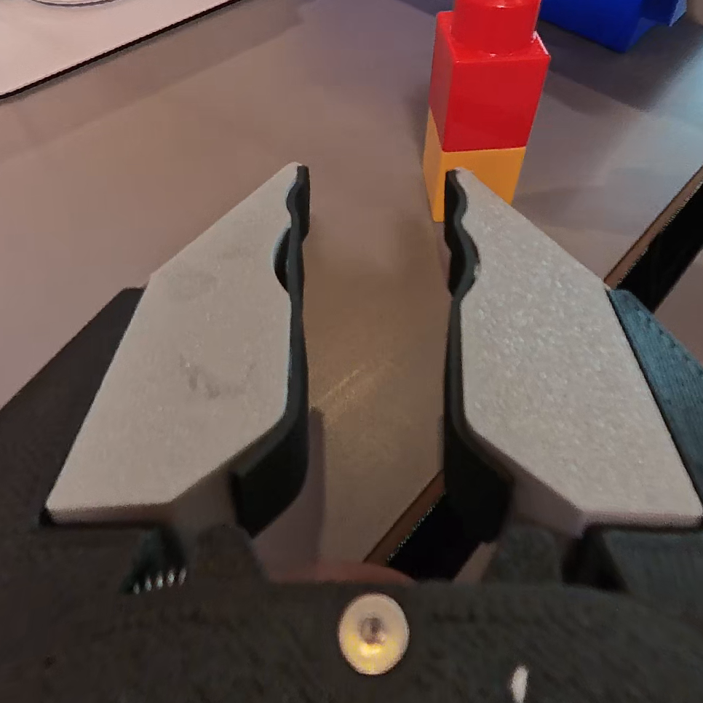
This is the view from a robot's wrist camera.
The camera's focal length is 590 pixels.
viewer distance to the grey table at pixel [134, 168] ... 251 millimeters.
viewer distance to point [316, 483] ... 184 millimeters.
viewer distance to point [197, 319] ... 89 millimeters.
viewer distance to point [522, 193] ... 240 millimeters.
